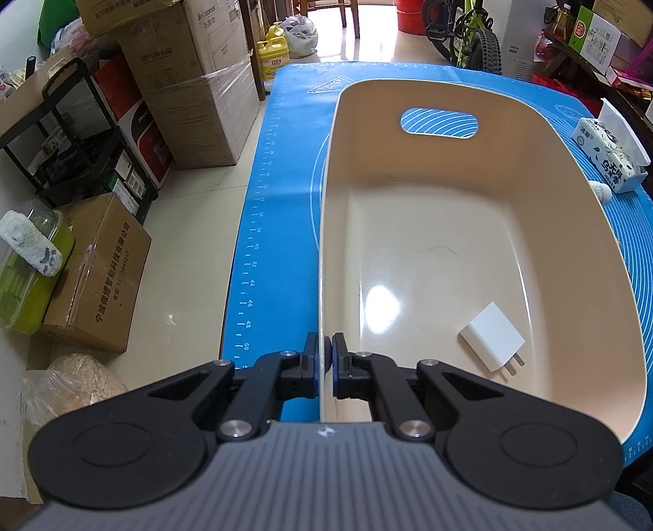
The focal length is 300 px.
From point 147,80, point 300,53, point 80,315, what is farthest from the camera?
point 300,53

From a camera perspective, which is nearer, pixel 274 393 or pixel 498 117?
pixel 274 393

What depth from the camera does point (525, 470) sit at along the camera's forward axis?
0.040 m

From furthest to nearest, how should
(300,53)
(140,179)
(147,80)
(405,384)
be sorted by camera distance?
(300,53) → (140,179) → (147,80) → (405,384)

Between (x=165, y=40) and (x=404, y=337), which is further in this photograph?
(x=165, y=40)

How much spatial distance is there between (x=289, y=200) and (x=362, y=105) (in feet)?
0.419

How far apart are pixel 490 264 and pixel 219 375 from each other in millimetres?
272

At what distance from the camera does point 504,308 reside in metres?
0.246

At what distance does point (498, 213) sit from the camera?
29.7cm

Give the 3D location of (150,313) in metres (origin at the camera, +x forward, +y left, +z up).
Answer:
(0.766, 0.508, -0.130)

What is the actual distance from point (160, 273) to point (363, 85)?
0.823m

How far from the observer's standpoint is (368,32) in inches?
66.68

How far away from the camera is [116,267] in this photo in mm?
700

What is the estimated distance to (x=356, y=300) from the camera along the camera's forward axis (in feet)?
0.848

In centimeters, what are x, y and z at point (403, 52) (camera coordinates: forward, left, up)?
(149.2, -46.8, 132.2)

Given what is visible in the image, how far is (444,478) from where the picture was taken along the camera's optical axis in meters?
0.044

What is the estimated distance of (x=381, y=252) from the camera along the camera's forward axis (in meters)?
0.284

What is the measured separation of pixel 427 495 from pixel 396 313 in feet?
0.711

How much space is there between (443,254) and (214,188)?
90.3cm

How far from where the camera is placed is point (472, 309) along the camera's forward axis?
0.249m

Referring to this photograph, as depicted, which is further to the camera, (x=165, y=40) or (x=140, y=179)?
(x=140, y=179)

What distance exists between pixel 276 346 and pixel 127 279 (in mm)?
734

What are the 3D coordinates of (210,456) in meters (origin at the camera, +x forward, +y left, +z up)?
(0.050, 0.024, -0.038)
